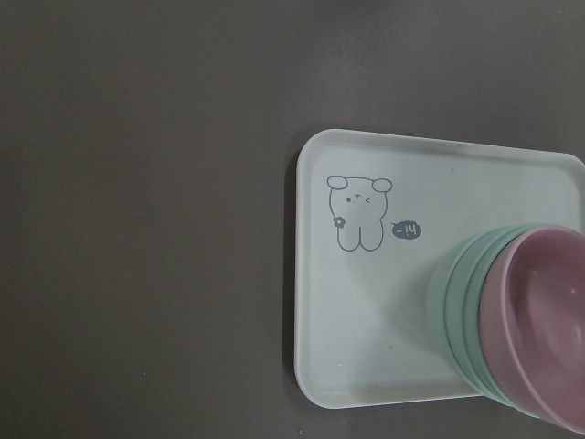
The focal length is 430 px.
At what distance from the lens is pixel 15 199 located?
28.6 centimetres

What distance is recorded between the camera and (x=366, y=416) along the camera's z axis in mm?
346

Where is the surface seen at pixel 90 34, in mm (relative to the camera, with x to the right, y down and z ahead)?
(-146, -136, 307)

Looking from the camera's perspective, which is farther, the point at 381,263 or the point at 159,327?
the point at 381,263

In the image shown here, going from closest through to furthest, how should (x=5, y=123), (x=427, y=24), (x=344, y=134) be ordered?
(x=5, y=123)
(x=344, y=134)
(x=427, y=24)

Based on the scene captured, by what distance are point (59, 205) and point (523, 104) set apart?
0.419 metres

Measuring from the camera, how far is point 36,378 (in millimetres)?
282

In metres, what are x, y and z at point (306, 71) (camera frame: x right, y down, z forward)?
(0.011, -0.125, 0.353)

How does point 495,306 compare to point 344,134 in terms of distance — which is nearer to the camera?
point 495,306

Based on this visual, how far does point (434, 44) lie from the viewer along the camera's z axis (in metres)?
0.391

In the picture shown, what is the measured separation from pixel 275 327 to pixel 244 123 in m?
0.162

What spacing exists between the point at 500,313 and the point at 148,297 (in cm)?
23.6

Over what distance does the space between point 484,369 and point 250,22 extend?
310 mm

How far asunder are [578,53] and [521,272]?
267 millimetres

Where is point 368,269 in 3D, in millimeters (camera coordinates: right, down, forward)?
(63, 40, 356)

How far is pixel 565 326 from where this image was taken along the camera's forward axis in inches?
13.06

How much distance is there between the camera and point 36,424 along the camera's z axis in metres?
0.280

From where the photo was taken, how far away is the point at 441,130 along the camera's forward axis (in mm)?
387

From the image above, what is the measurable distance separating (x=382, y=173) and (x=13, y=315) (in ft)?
0.967

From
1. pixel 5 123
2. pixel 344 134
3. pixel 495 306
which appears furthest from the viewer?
pixel 344 134

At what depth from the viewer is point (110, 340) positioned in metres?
0.296

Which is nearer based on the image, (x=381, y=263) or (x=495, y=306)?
(x=495, y=306)

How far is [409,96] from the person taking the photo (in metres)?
0.379
